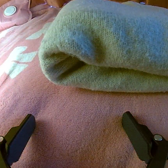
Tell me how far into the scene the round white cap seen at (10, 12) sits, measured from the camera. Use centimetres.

About 33 centimeters

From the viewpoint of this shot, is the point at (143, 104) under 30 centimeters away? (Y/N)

Y

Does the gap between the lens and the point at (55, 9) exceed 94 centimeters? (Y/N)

N

